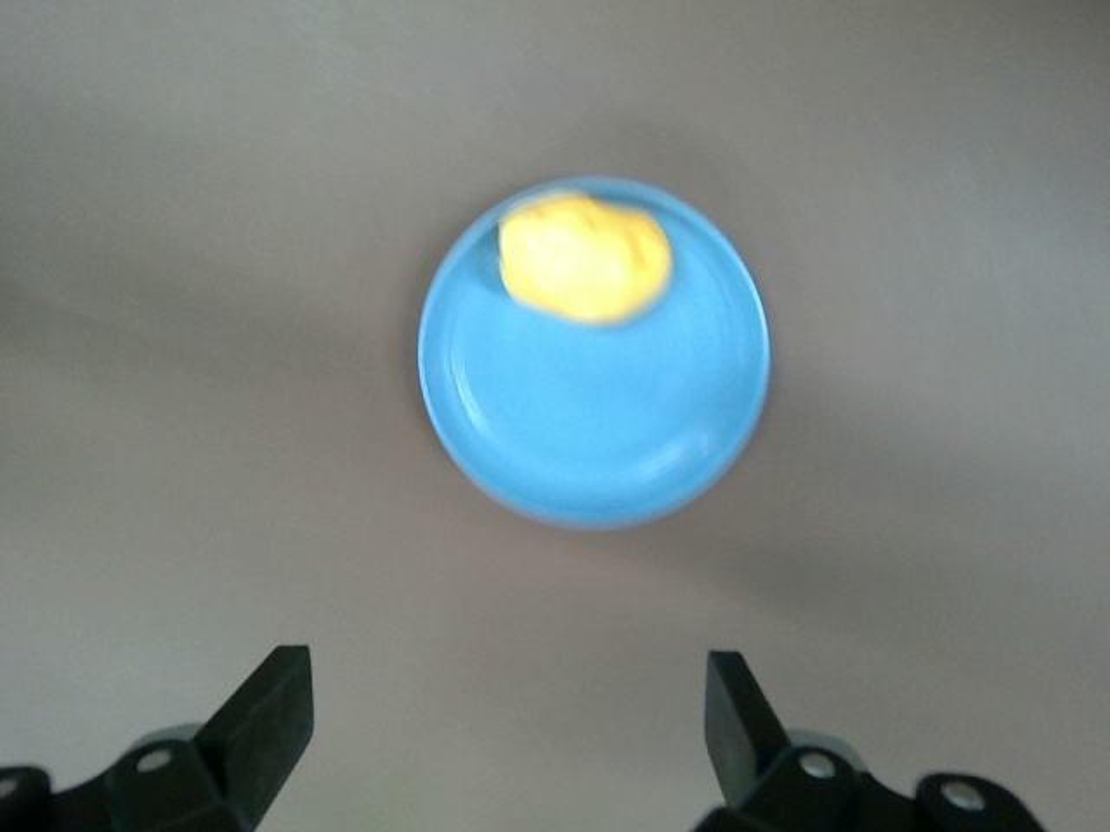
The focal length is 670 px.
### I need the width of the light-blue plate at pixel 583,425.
~20cm

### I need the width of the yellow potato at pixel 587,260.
~9cm

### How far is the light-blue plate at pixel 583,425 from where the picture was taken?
~41cm

